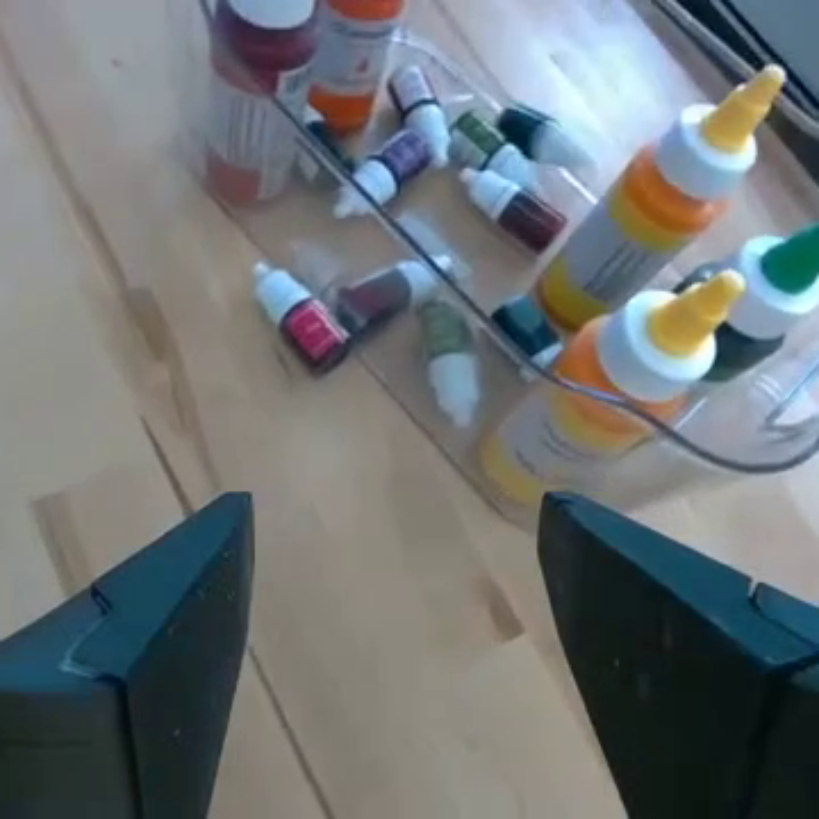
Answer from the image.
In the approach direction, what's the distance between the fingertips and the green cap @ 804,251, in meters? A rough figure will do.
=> 0.10 m.
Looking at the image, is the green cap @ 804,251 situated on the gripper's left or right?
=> Right.
